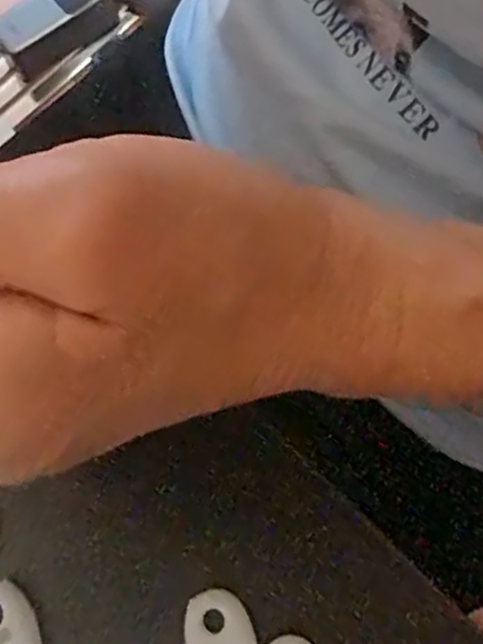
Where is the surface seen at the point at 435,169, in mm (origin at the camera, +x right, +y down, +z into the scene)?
(66, -53, 225)

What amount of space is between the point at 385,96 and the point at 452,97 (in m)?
0.023

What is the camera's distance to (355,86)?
23.4cm

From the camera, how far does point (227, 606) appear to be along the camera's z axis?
16.4cm

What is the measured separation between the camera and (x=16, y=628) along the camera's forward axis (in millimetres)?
163

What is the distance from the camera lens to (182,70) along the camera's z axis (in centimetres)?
34.5

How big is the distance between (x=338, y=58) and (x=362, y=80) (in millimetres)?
15

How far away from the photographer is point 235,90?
27.7 centimetres

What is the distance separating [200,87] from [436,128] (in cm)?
13.8

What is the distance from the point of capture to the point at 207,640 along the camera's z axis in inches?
6.38

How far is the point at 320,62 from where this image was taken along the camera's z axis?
24.2 cm

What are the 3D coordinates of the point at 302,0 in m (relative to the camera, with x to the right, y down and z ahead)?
(0.024, -0.125, 0.249)

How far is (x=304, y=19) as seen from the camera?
0.813 feet

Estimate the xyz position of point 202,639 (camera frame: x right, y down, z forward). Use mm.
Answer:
(-9, 70, 162)

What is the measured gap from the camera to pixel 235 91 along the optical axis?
0.278 metres
